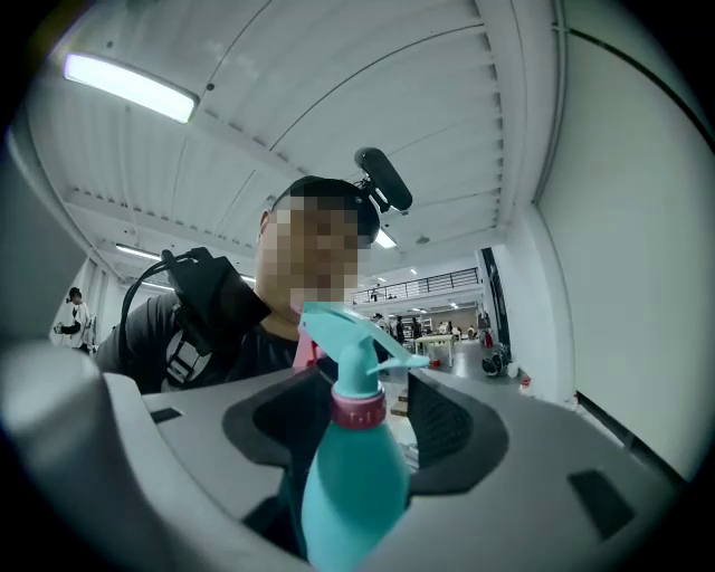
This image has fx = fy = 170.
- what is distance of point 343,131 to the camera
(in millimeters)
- Around 1117 millimeters.
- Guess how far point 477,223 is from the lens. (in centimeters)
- Somewhere near 238.6 centimeters.
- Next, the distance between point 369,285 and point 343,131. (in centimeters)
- Best guess: 478.8 centimeters.
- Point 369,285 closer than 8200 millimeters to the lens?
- Yes
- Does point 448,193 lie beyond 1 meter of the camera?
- Yes
